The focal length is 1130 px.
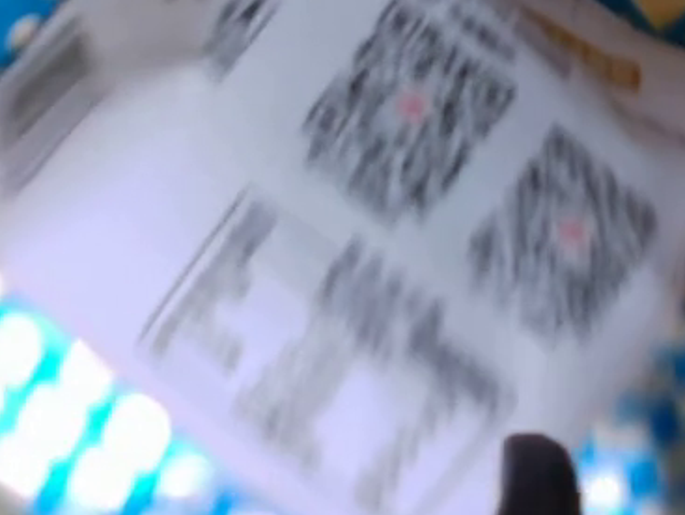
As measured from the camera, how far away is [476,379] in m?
0.153

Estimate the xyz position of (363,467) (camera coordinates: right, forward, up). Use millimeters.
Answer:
(3, 154, -28)

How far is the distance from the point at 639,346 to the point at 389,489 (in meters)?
0.040

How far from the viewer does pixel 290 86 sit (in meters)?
0.156

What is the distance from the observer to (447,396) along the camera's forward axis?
15.3 cm

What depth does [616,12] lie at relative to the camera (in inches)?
6.99

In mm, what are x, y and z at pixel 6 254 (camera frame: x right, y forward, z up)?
(-45, 157, 0)

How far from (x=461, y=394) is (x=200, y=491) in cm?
3.8

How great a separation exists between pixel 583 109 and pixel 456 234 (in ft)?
0.088

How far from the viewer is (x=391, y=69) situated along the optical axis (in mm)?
157

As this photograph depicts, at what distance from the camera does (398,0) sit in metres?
0.159

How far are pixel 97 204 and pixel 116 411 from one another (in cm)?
2.8

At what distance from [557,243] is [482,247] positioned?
0.011 metres

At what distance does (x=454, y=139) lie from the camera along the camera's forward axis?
156 millimetres

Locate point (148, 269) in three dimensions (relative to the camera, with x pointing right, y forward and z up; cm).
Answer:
(-2.6, 15.3, -0.2)

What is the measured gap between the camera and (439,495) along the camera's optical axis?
0.154 metres

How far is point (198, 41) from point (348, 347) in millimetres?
47

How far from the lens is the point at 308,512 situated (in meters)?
0.155
